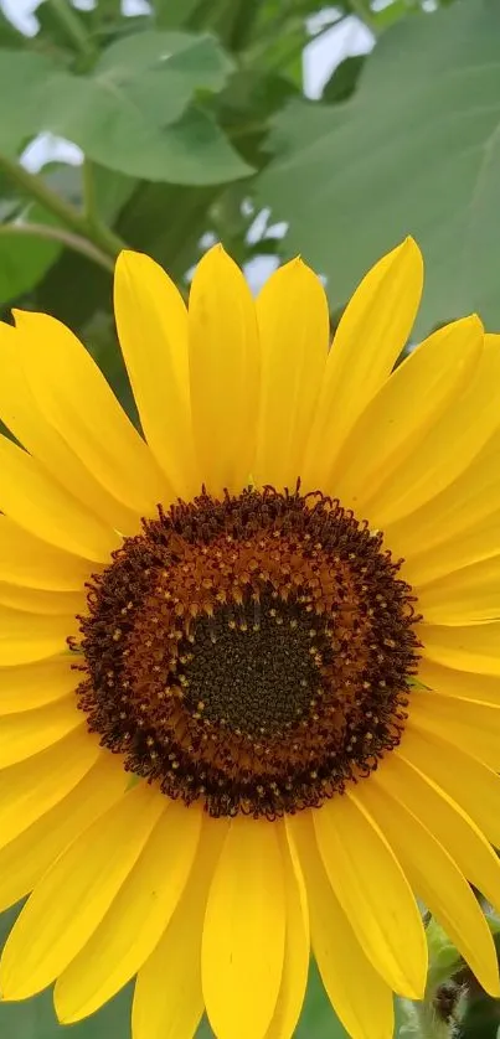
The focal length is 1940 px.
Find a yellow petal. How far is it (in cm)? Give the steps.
Pixel: (223, 372)
Endpoints: (218, 246), (228, 489)
Size in the image = √((228 − 218)² + (489 − 246)²) = 243 px
Actual size ≈ 5.8 cm
Distance = focal length × actual size / size in the image = 1940 × 5.8 / 243 = 46.3 cm
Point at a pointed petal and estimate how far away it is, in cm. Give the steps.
Pixel: (365, 350)
Endpoints: (308, 486), (412, 241)
Size in the image = √((412 − 308)² + (486 − 241)²) = 266 px
Actual size ≈ 6.3 cm
Distance = focal length × actual size / size in the image = 1940 × 6.3 / 266 = 45.9 cm
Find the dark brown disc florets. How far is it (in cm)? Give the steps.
Pixel: (248, 651)
Endpoints: (80, 688), (415, 616)
Size in the image = √((415 − 80)² + (688 − 616)²) = 343 px
Actual size ≈ 8.9 cm
Distance = focal length × actual size / size in the image = 1940 × 8.9 / 343 = 50.3 cm
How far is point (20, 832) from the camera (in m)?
0.488
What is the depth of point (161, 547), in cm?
49.1
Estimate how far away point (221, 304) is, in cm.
45.0
